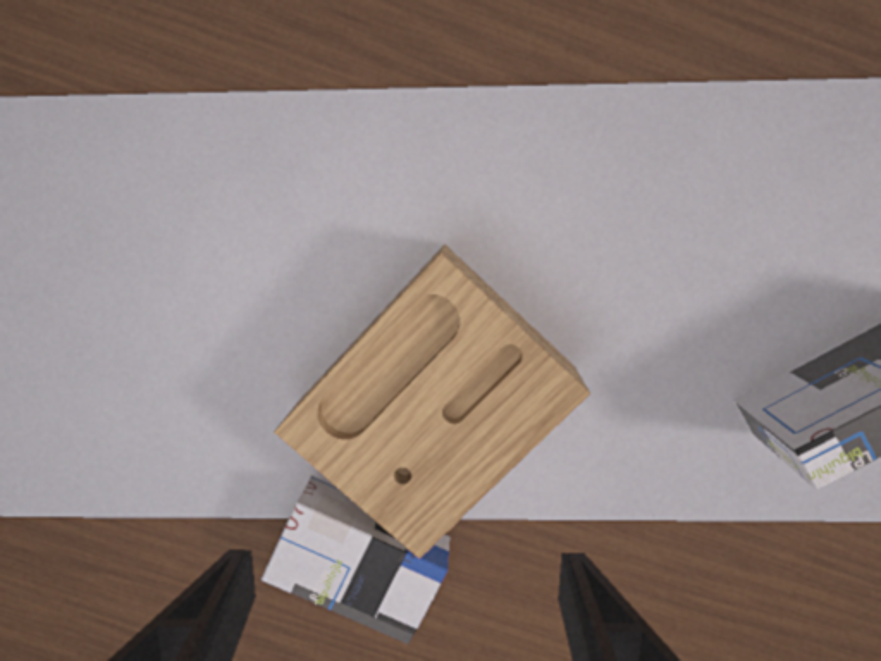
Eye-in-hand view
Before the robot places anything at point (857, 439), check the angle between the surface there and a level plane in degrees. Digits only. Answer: 0
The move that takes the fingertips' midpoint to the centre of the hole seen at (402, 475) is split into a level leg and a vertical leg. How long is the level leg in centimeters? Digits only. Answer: 6.6
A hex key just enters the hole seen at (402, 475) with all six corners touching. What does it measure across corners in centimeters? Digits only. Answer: 0.9
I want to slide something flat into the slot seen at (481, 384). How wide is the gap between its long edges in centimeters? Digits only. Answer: 1.2
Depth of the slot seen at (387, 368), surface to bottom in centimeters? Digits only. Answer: 1.0
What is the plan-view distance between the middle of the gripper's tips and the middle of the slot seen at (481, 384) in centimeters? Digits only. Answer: 2.4
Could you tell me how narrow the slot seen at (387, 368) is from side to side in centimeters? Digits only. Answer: 2.7
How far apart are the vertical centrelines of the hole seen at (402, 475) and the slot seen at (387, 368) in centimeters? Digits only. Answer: 5.7
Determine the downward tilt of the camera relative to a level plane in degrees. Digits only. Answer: 78
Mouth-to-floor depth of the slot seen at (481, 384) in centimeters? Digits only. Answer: 0.9
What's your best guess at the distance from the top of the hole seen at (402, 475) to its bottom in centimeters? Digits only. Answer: 1.2
